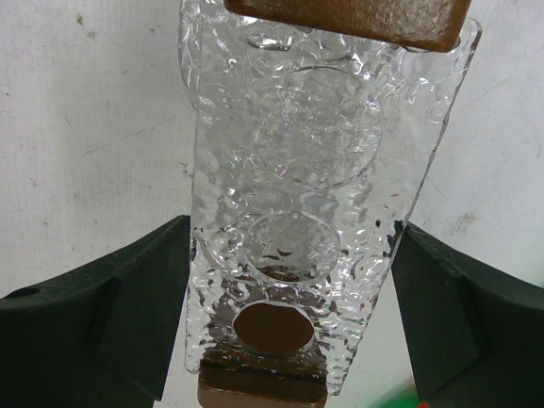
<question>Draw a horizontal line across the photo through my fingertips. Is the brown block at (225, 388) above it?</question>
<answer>no</answer>
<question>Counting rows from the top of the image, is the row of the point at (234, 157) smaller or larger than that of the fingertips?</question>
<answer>smaller</answer>
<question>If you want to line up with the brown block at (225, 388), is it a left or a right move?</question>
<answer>left</answer>
